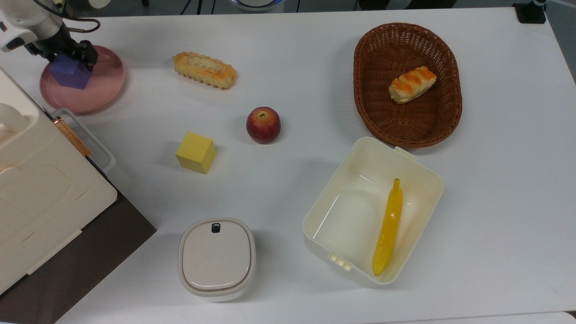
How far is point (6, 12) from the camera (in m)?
0.696
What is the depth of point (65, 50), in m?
0.868
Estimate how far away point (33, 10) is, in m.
0.715
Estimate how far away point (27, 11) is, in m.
0.706
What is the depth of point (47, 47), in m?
0.818
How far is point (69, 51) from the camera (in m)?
0.874
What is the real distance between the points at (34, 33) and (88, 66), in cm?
18.0
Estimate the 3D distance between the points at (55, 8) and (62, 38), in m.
0.070
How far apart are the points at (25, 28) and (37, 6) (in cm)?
5.5
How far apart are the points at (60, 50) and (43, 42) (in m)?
0.062
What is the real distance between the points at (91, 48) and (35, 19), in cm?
15.5
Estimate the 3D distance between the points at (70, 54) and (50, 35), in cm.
9.9
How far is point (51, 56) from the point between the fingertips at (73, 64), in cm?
4.5
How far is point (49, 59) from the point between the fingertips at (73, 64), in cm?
4.9
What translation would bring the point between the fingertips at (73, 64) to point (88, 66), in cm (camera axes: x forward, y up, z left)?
-1.8, -1.1, -4.7
